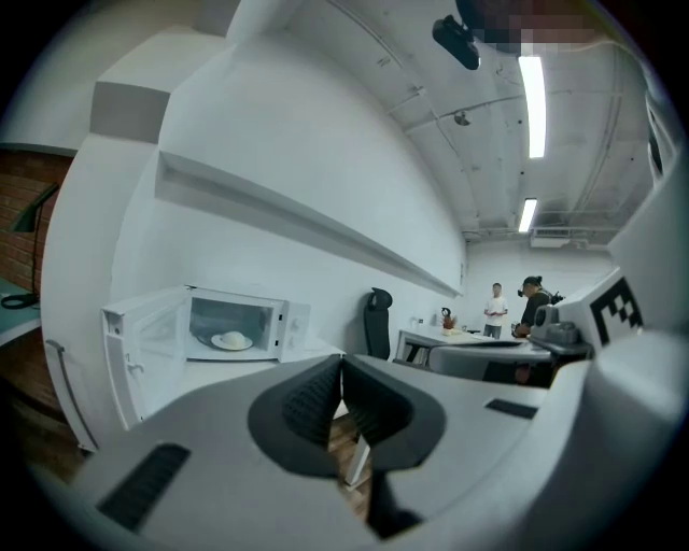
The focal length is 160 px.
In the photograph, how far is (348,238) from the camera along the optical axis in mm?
1188

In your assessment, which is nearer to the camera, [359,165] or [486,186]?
[359,165]

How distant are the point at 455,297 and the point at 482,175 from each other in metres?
2.864

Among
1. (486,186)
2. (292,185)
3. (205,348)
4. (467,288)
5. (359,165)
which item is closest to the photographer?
(205,348)

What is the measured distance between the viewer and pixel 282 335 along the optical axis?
55.9 centimetres

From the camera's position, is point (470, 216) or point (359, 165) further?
point (470, 216)

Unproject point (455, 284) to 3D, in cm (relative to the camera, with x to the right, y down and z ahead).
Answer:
(232.0, 23.3, 298.8)

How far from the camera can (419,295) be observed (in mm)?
2066

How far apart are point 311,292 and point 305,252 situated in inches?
9.77

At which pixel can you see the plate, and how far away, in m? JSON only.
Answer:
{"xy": [218, 341], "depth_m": 0.474}

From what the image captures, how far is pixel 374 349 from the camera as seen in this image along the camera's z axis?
1069 millimetres

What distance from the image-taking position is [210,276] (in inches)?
24.60

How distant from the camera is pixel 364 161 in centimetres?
106.0

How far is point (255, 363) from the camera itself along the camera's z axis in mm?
507

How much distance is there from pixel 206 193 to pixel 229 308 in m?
0.562

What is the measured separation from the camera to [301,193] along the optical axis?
0.750 m

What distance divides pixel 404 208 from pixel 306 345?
4.683 feet

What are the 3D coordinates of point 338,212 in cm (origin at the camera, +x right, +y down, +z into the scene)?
(-3.3, -35.6, 91.0)
